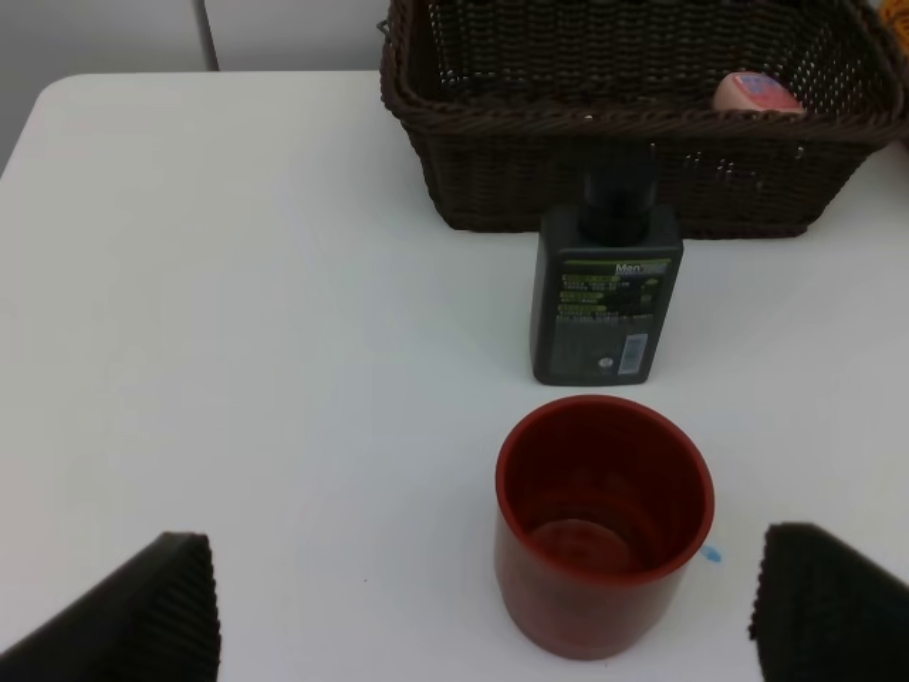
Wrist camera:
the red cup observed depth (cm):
40.2
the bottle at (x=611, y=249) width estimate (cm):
6.7
